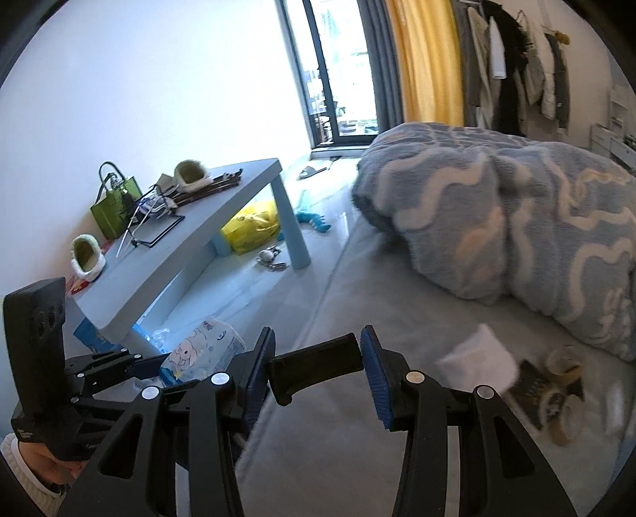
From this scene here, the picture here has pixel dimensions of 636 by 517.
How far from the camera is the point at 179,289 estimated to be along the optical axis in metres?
1.023

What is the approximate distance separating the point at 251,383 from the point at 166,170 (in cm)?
112.8

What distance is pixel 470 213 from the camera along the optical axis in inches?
7.15

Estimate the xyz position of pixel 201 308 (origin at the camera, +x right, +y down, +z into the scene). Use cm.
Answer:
(-50.1, 16.9, 96.0)

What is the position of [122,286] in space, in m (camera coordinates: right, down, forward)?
(-0.408, 0.036, 0.390)

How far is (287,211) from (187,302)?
62.3 centimetres

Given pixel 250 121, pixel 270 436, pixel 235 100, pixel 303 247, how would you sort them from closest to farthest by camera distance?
pixel 270 436 → pixel 303 247 → pixel 235 100 → pixel 250 121

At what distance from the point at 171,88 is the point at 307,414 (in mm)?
1290

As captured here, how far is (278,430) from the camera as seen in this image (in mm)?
183

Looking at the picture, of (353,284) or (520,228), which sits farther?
(353,284)

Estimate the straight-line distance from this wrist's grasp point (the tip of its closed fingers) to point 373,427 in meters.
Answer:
0.111

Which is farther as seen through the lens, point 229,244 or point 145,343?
point 229,244

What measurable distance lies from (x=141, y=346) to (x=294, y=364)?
46.4cm

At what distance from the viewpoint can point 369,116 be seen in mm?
1860

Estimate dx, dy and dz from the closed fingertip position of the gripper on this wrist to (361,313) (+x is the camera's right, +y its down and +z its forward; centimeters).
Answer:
(4.6, 1.2, 13.1)

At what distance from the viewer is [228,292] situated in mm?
1002

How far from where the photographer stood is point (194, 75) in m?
0.823

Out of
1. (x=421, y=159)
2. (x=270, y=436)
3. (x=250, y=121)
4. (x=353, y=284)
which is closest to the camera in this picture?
(x=270, y=436)

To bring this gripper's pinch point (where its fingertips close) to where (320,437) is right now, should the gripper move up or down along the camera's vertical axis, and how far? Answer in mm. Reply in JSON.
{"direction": "down", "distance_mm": 104}

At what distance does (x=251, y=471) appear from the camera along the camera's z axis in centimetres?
15.5

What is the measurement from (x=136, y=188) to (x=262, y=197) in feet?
2.375

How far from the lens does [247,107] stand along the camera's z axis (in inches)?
49.83

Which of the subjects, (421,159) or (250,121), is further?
(250,121)

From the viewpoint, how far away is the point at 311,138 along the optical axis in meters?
2.105

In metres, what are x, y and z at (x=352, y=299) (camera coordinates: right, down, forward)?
(0.040, 0.036, 0.279)

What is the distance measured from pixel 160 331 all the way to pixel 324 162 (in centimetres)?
177.5

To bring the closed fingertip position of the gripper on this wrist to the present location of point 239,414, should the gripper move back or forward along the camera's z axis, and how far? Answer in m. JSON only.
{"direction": "back", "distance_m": 0.069}
